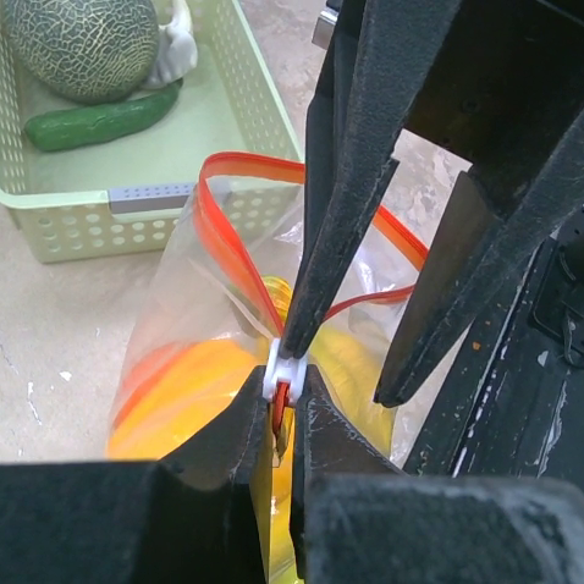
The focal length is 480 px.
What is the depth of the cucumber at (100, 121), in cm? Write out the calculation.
Physical span ≈ 13.1 cm
Endpoints: (29, 139), (173, 103)
Span in the image = √((173 - 29)² + (139 - 103)²) = 148 px
Depth = focal length × physical span / span in the image = 480 × 13.1 / 148 = 42.5 cm
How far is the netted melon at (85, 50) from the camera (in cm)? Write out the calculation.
Physical span ≈ 10.7 cm
Endpoints: (15, 50), (156, 50)
Span in the image = 156 - 15 = 141 px
Depth = focal length × physical span / span in the image = 480 × 10.7 / 141 = 36.4 cm
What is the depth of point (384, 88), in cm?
8.3
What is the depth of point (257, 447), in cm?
8.6
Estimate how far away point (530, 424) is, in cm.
39.3
